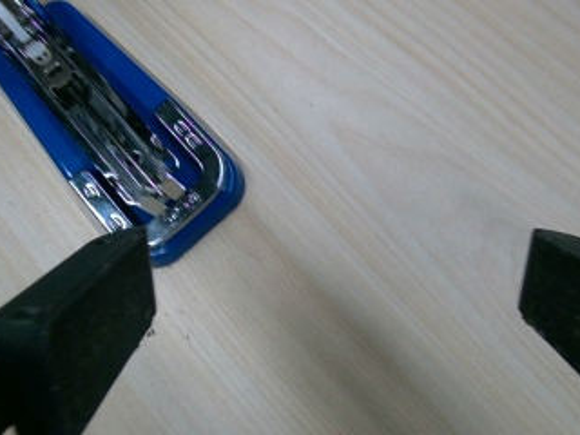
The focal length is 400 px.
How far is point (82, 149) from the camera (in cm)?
16.0
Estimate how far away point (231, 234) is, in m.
0.164
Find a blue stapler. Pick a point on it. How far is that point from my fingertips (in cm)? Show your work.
Where the fingertips would meet: pixel (333, 240), depth ~ 11.2 cm
Blue stapler: pixel (149, 169), depth ~ 15.7 cm
Ahead = object depth - fingertip depth = 15.7 - 11.2 = 4.5 cm
Right of the fingertips ~ -6.9 cm
Down from the fingertips ~ -2.6 cm
Straight-line distance = sqrt(ahead**2 + right**2 + down**2) = sqrt(4.5**2 + (-6.9)**2 + (-2.6)**2) = 8.6 cm
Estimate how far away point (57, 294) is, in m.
0.062
